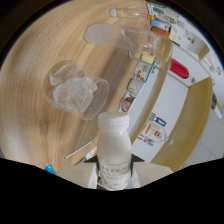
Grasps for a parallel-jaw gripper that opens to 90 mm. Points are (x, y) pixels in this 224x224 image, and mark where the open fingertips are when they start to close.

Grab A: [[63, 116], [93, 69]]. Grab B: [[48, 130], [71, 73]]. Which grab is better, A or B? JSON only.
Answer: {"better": "A", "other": "finger_hits_object"}

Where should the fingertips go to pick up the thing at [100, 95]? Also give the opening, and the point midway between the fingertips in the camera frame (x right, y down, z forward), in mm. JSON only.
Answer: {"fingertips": [[66, 117], [92, 66]], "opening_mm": 85, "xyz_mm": [-48, -31, 116]}

